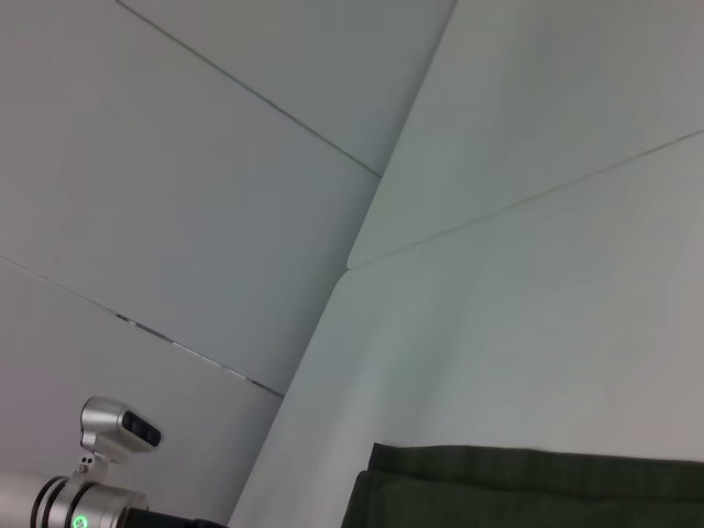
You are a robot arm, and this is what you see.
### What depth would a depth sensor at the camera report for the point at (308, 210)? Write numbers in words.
one thousand sixty-nine millimetres

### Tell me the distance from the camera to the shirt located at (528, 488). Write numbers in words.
four hundred thirty-three millimetres

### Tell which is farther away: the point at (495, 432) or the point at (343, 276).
the point at (343, 276)

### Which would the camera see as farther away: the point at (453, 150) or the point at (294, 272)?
the point at (294, 272)

